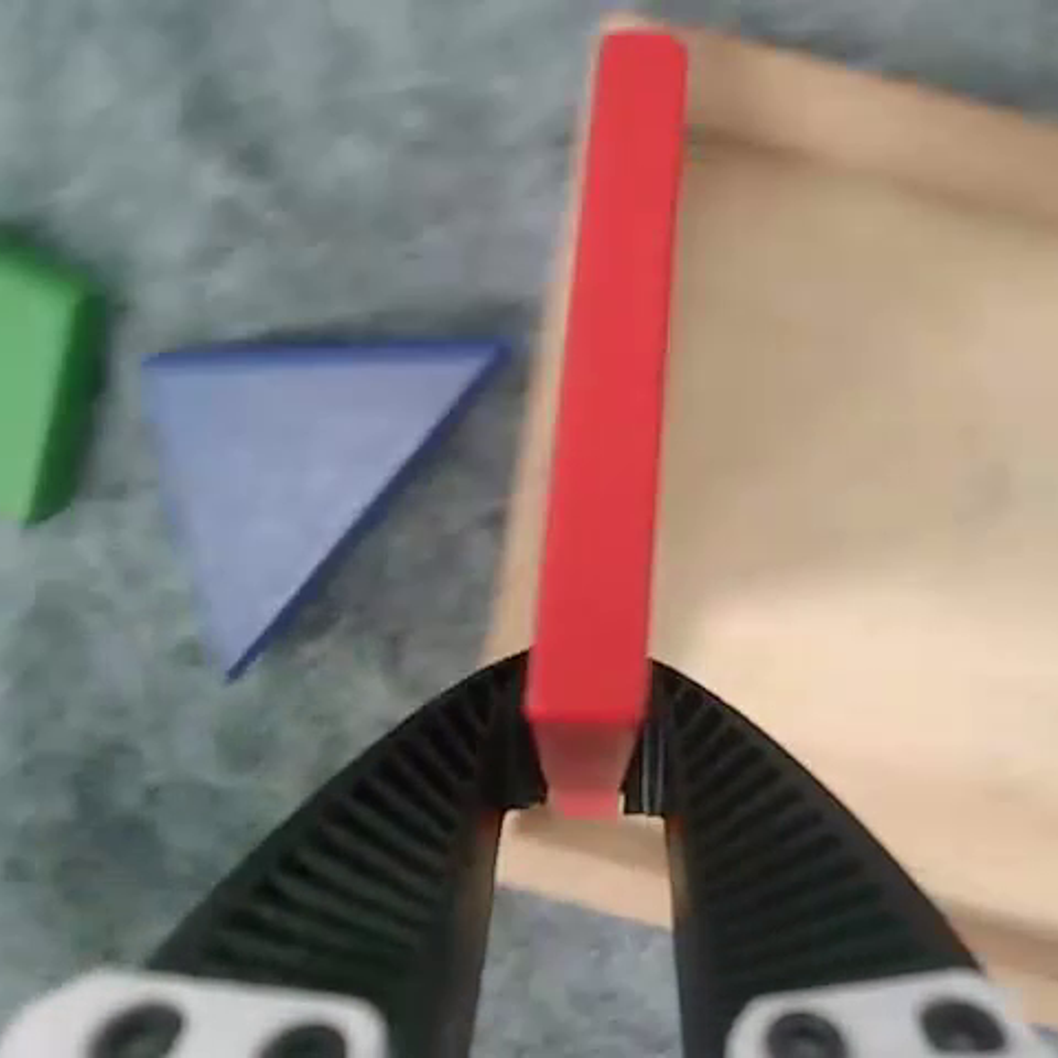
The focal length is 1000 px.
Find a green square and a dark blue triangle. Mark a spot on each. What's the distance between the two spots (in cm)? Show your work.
Green square: at (7, 364), depth ≈ 13.8 cm
Dark blue triangle: at (294, 452), depth ≈ 13.7 cm
Gap across the image ≈ 4.1 cm
Depth gap = 13.8 - 13.7 = 0.1 cm
Distance = √(gap across the image² + depth gap²) = √(4.1² + 0.1²) = 4.1 cm
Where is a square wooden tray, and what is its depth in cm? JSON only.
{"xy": [966, 508], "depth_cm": 13.6}
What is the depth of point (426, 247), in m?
0.133
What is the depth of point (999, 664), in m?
0.144
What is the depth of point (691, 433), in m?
0.137
